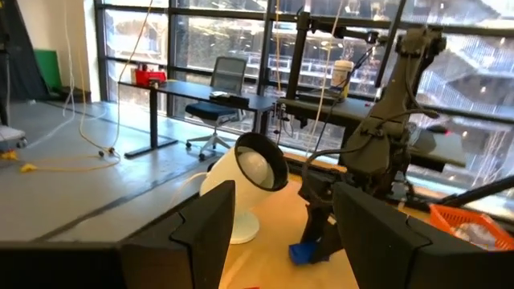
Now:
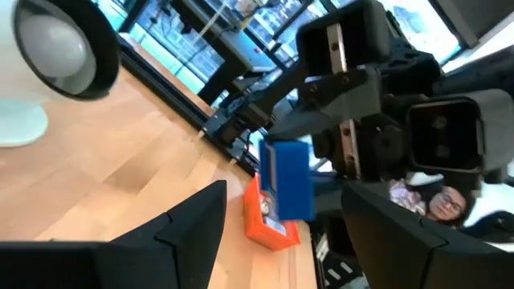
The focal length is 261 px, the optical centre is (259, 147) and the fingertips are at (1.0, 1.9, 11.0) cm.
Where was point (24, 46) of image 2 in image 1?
[244, 172]
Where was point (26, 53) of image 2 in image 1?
[246, 175]
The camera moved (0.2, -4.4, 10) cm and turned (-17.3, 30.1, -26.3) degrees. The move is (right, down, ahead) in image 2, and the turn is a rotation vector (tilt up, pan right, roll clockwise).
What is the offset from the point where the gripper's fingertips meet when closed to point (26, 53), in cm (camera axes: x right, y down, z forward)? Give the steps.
Same point in image 1: (246, 175)
Lens distortion: small
Corrected for the turn = (246, 175) rotated by (17.3, -30.1, 26.3) degrees = (99, 47)
Disparity in x = 99 - 26 = 73 px
Pixels from centre = 99 - 259 = -160 px
Depth = (focal length × move right - pixels from centre × move ahead) / disparity = (261 × 0.2 - (-160) × 10) / 73 = (52.2 - (-1600)) / 73 = 1652.2 / 73 = 22.6 cm
Right of the camera ≈ -20.5 cm
Down from the camera ≈ -8.2 cm
Offset = (right, down, depth) - fingertips = (-20.5, -8.2, 22.6) - (1.0, 1.9, 11.0) = (-21.5, -10.1, 11.6) cm
Between the fingers? no
